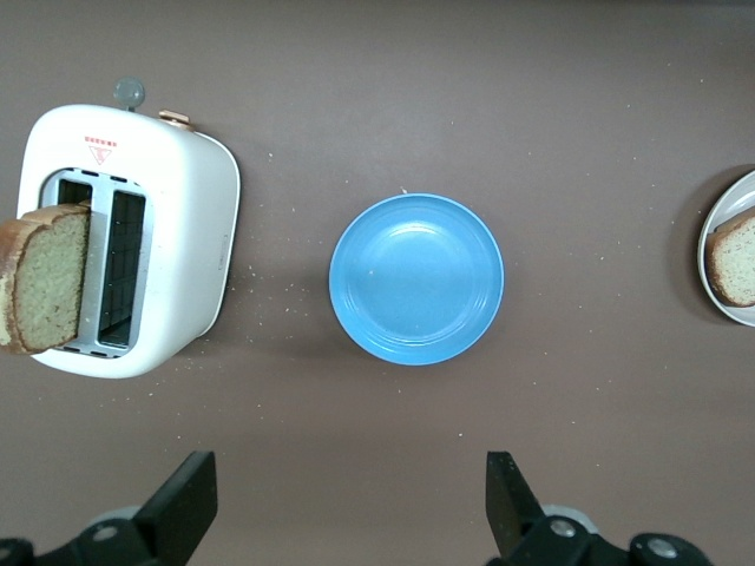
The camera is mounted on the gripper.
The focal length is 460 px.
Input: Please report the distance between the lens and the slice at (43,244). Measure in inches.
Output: 12.4
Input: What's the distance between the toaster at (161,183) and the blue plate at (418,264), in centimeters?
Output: 28.3
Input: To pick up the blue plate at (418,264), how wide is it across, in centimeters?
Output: 19.7
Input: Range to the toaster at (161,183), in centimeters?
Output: 35.5
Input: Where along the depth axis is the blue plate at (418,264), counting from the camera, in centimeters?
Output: 53.1
